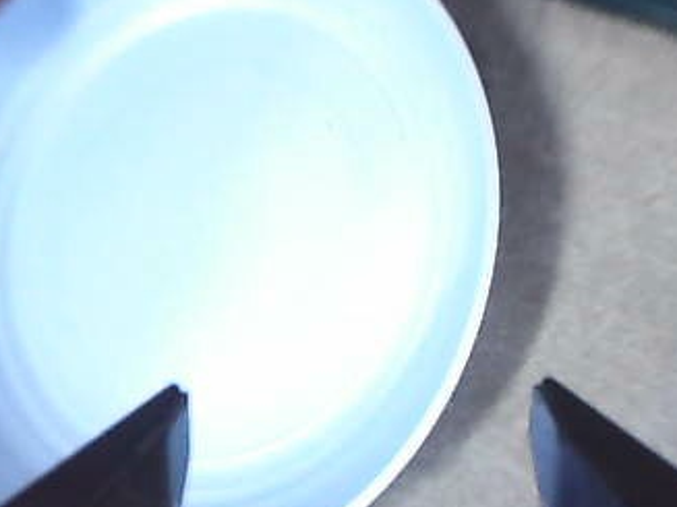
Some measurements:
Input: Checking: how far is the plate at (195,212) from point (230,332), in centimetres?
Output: 4.0 cm.
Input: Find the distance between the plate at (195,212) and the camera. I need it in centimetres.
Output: 29.3 cm.
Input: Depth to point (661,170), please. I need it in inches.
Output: 9.5 in.
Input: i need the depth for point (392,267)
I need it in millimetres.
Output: 266 mm.
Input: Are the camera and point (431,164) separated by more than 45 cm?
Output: Nope.
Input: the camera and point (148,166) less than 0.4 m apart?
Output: Yep.
